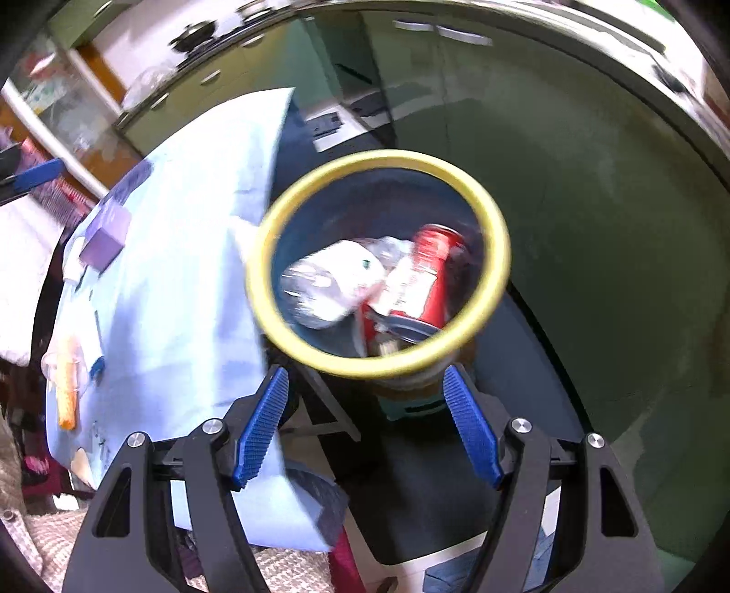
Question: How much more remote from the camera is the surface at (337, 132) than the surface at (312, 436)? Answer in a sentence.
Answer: The range offset of the surface at (337, 132) beyond the surface at (312, 436) is 634 mm.

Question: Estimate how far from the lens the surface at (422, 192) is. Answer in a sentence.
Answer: Seen from the camera, the surface at (422, 192) lies at a depth of 291 mm.

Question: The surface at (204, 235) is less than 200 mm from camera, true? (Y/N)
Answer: N

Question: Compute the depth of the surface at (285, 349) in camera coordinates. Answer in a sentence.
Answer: Looking through the camera, the surface at (285, 349) is about 217 mm away.

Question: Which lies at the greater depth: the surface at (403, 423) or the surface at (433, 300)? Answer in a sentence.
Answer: Of the surface at (403, 423) and the surface at (433, 300), the more remote from the camera is the surface at (403, 423).

